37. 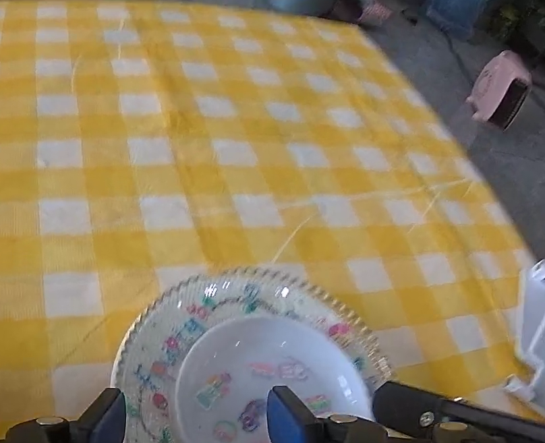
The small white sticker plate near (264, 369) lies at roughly 23.4 cm from the camera.
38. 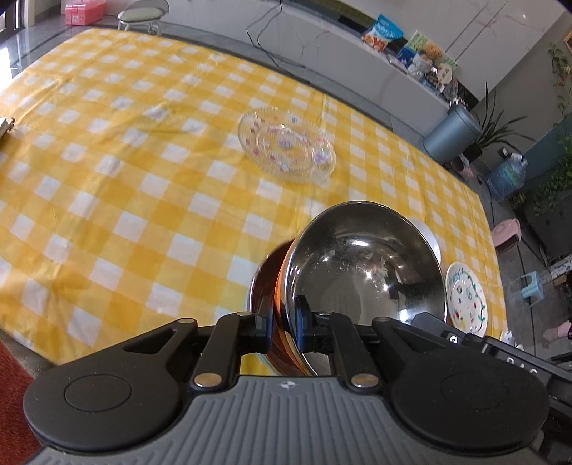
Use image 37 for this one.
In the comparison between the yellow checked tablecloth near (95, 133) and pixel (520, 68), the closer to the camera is the yellow checked tablecloth near (95, 133).
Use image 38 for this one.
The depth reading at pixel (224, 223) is 26.6 cm.
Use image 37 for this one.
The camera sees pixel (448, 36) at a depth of 201.8 cm.
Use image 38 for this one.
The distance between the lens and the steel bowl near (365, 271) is 17.9 cm.
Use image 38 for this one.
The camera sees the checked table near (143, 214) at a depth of 23.4 cm.
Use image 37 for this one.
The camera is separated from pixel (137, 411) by 19.9 cm.
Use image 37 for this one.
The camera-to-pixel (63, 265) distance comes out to 25.1 cm.
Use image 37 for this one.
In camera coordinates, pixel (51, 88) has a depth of 34.6 cm.
